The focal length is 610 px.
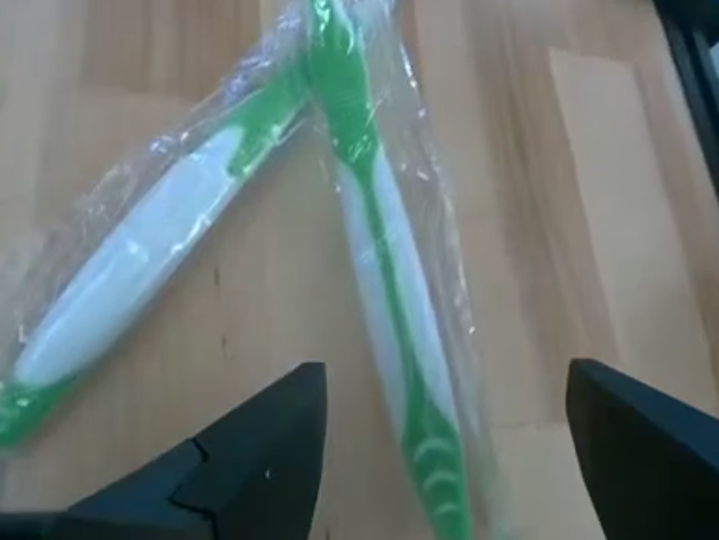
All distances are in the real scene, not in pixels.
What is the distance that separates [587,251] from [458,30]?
0.074 m

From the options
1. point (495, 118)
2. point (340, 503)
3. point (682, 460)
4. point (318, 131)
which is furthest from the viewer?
point (495, 118)

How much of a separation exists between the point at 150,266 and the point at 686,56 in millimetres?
194

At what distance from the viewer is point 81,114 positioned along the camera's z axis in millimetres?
129

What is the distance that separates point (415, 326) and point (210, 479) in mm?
66

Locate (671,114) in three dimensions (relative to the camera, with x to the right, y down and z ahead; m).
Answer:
(0.103, -0.051, 0.193)

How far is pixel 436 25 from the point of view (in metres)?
0.172

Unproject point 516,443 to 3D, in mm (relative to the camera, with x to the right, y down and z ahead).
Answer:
(35, 39, 133)

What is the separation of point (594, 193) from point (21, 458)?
149 mm

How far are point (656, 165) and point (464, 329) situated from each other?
9.2cm

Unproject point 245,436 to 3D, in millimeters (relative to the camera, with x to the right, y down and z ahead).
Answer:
(-14, 20, 75)

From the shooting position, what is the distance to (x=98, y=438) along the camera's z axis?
0.356 feet

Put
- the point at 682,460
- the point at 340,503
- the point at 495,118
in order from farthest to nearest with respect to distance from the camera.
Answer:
the point at 495,118 → the point at 340,503 → the point at 682,460

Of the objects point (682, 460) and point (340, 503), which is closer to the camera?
point (682, 460)

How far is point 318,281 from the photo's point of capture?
5.19 inches

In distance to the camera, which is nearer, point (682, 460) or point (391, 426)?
point (682, 460)

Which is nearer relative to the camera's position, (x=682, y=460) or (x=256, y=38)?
(x=682, y=460)

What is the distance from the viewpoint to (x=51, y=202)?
0.120 m

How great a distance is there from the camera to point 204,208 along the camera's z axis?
12.2 centimetres

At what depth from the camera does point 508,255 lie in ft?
0.495

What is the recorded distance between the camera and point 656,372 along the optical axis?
0.153 metres

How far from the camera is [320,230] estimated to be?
136 mm

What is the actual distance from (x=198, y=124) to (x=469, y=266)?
0.070 meters
